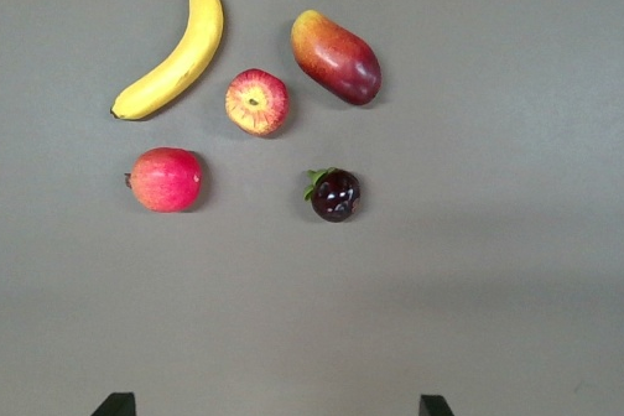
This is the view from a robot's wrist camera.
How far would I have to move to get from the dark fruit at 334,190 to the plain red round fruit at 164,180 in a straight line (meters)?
Looks like 0.190m.
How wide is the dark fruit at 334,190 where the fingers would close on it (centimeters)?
I'd say 6.2cm.
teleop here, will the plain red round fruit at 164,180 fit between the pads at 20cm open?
yes
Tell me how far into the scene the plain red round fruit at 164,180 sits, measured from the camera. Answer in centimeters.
I'd say 53.0cm.
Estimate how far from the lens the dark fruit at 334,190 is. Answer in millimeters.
I'd say 542mm.
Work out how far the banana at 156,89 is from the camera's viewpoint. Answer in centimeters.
54.6cm.
